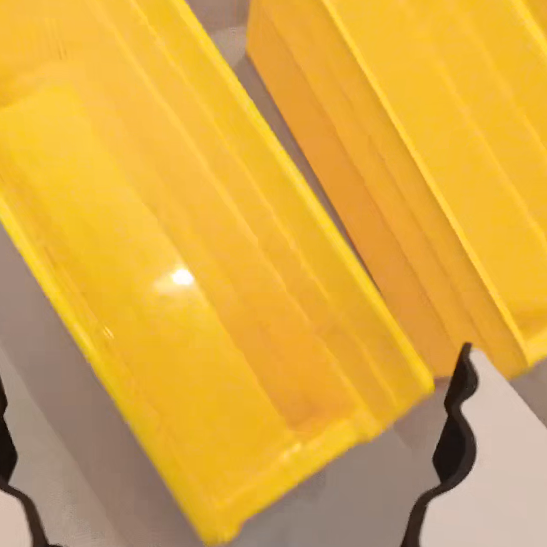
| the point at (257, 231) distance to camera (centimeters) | 24.8 |
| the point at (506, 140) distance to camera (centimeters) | 32.5 |
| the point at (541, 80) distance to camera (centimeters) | 30.1 |
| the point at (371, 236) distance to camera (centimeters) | 31.8 |
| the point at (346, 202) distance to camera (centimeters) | 33.0 |
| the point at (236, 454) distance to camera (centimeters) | 26.0 |
